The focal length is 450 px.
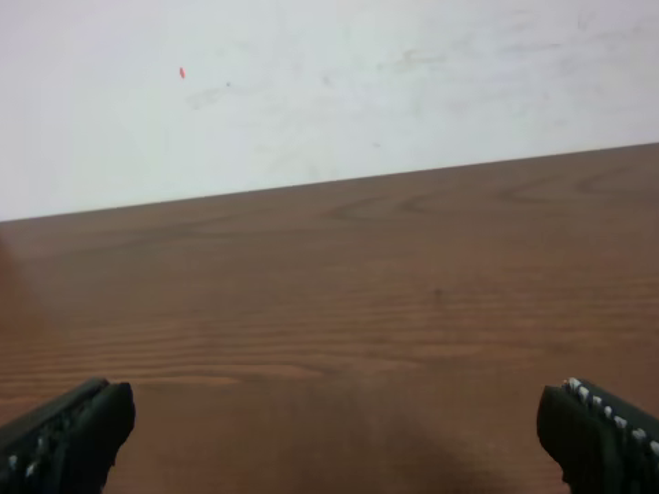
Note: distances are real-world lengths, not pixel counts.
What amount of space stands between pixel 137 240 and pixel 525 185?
469 millimetres

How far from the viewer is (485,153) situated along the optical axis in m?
0.59

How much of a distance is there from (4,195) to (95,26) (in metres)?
0.29

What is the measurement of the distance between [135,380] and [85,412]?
292mm

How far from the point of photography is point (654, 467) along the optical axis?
0.06 metres

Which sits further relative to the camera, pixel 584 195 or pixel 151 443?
pixel 584 195

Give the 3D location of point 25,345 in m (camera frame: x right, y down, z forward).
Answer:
(-0.273, 0.088, 0.403)

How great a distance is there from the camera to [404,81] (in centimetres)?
54.4

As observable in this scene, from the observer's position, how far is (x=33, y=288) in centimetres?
48.3

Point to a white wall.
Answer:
(337, 83)

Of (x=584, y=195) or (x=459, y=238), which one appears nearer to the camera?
(x=459, y=238)

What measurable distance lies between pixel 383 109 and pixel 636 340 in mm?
380

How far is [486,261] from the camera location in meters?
0.41

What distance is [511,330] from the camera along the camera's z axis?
1.091 ft

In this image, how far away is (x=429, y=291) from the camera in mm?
385

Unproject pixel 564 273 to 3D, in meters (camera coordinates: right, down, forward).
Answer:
(0.203, 0.023, 0.378)

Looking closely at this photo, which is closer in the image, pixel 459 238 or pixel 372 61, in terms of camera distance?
pixel 459 238

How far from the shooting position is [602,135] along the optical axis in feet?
1.87
